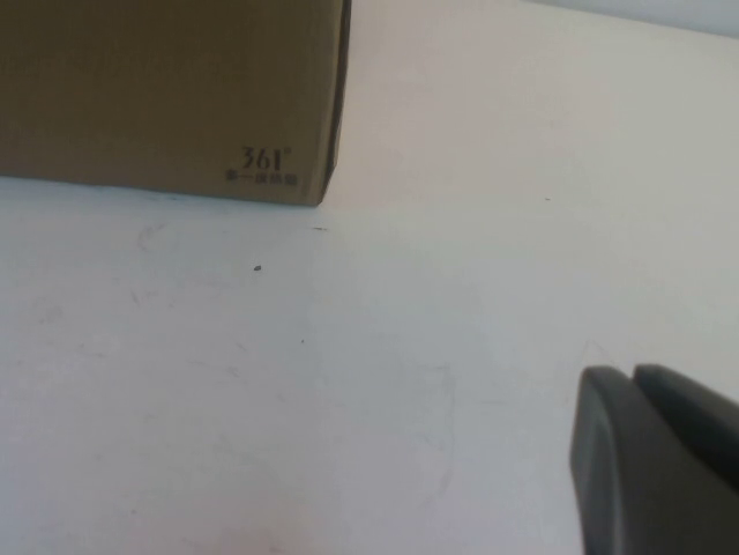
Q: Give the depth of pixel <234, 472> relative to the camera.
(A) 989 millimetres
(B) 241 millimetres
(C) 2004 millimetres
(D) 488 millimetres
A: B
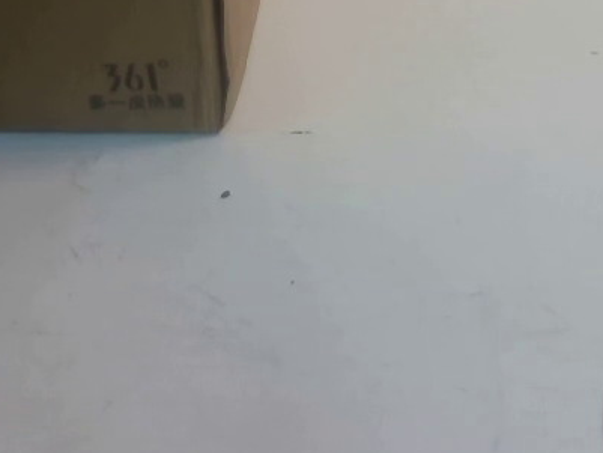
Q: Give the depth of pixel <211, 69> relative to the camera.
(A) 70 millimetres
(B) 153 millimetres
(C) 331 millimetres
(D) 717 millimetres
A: C
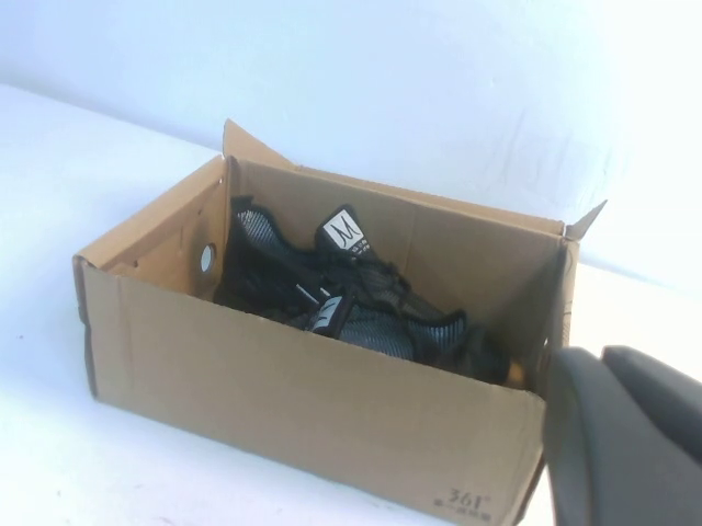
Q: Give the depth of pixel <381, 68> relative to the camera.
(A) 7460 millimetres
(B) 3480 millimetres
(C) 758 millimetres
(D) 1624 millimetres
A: C
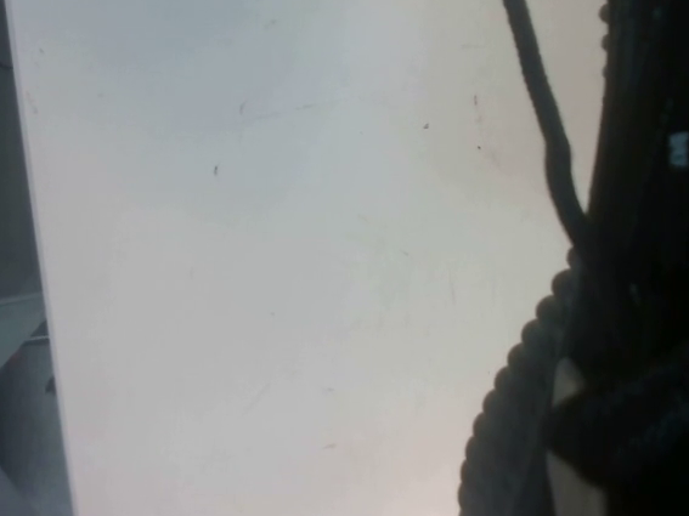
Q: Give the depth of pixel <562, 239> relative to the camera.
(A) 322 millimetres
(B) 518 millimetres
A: A
